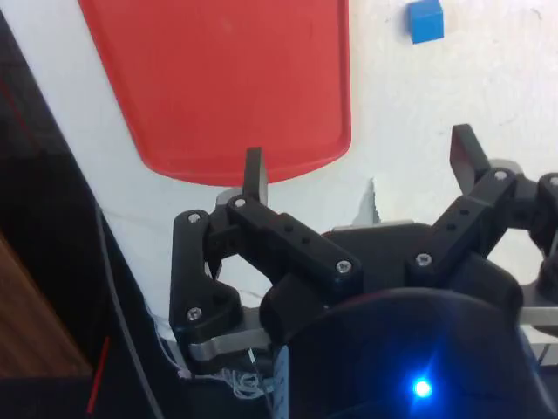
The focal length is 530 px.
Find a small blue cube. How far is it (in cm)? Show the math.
Pixel: (425, 30)
Endpoints: (409, 22), (443, 19)
Apparent span = sqrt((443 - 409)^2 + (22 - 19)^2) = 34 px
Real span: about 3.1 cm
Distance = focal length * real span / apparent span = 530 * 3.1 / 34 = 48.3 cm
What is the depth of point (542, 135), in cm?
63.4
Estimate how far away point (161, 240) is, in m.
0.791
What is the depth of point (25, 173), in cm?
163.3
